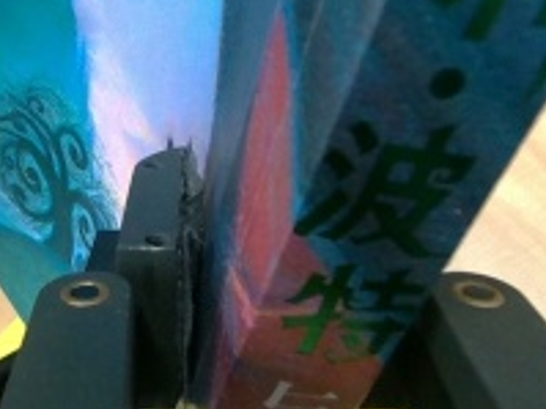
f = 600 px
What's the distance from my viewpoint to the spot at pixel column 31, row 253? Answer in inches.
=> 7.9 in.
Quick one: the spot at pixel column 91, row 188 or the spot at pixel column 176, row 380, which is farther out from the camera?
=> The spot at pixel column 91, row 188.
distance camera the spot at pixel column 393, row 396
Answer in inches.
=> 3.2 in.
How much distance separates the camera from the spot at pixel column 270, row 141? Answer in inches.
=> 2.4 in.
